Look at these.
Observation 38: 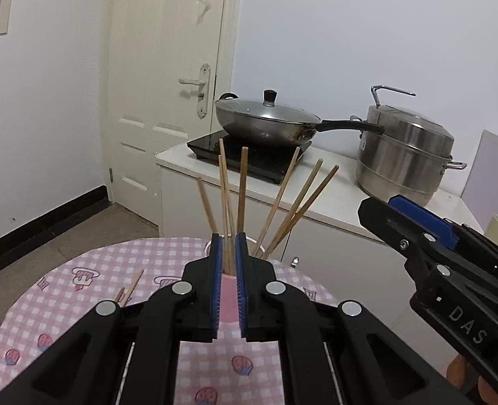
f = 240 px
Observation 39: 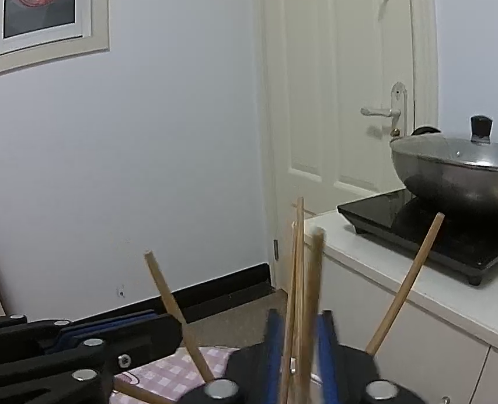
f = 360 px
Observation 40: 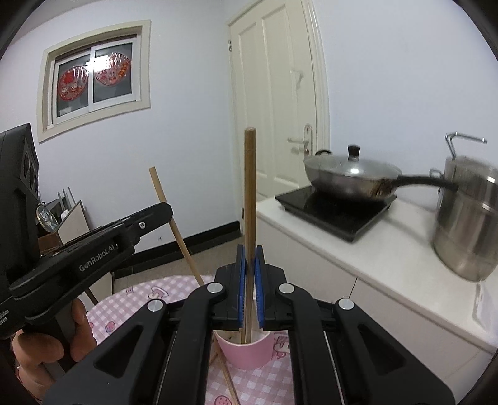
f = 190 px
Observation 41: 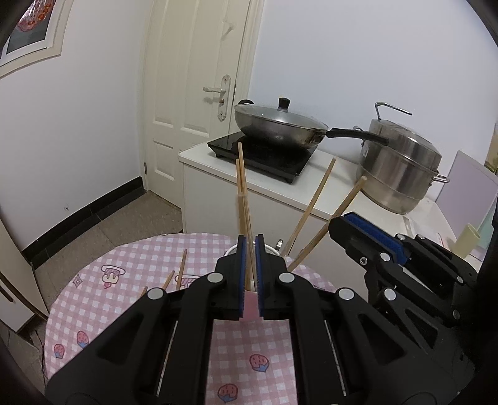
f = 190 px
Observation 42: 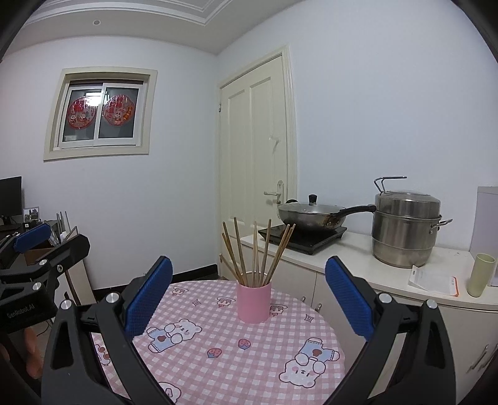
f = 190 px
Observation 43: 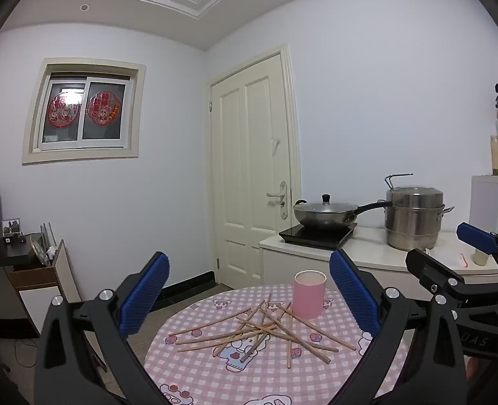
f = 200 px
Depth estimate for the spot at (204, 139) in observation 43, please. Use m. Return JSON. {"estimate_m": 1.859}
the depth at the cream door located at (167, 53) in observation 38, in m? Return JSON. {"estimate_m": 0.999}
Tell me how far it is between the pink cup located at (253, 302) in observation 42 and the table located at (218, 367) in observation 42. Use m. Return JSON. {"estimate_m": 0.170}
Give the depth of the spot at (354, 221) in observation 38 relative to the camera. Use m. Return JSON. {"estimate_m": 0.493}
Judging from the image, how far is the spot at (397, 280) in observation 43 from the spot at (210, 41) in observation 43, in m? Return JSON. {"estimate_m": 2.444}
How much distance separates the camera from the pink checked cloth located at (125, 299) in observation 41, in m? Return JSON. {"estimate_m": 0.228}
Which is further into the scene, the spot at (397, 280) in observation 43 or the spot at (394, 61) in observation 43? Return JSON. {"estimate": "spot at (394, 61) in observation 43"}
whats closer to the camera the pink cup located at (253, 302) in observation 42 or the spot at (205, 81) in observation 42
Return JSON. {"estimate": "pink cup located at (253, 302) in observation 42"}
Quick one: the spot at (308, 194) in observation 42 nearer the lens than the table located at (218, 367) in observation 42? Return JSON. {"estimate": false}
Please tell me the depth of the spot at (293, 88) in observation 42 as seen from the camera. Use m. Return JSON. {"estimate_m": 1.110}
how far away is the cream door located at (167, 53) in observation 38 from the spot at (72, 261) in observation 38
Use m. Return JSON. {"estimate_m": 1.062}
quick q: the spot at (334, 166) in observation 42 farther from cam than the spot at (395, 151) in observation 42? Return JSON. {"estimate": true}
